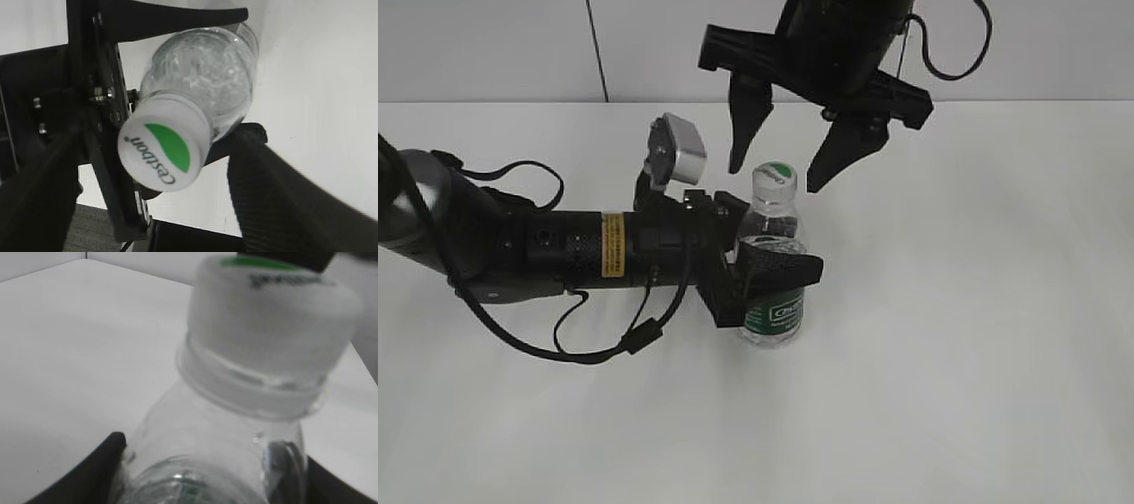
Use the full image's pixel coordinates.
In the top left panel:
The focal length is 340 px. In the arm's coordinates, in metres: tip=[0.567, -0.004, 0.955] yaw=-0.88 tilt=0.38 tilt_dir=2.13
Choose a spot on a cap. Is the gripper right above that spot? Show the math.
Cap: at (163, 149)
Spot straight below the gripper: (154, 157)
Gap right in the image ≈ 0.004 m
Gap up in the image ≈ 0.005 m
Image right, in the arm's axes = (cos(yaw), sin(yaw)) = (cos(-0.88), sin(-0.88)) = (0.637, -0.771)
Image up, in the arm's axes = (-sin(yaw), cos(yaw)) = (0.771, 0.637)
Move = gap right × image right + gap up × image up = 0.004 × (0.637, -0.771) + 0.005 × (0.771, 0.637) = (0.006, 0.000) m
Goal = tip + move = (0.567, -0.004) + (0.006, 0.000) = (0.573, -0.004) m
Distance to move = √(0.006² + 0.000²) = 0.006 m
Lined up (within 0.02 m)? 0.006 < 0.02, so yes
